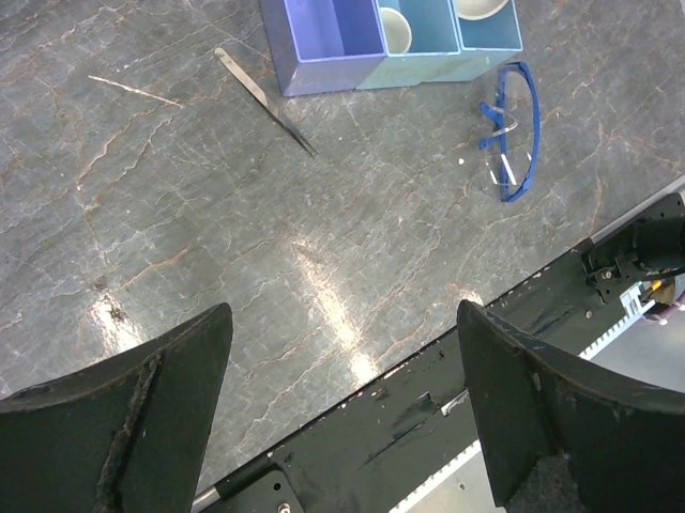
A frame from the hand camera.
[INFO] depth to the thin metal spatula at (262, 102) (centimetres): 36.5
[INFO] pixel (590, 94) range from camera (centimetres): 51.9
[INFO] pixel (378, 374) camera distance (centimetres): 39.8
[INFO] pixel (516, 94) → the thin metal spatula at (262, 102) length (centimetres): 29.2
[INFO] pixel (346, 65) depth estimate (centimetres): 33.2
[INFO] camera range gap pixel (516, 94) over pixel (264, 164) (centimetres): 10.8
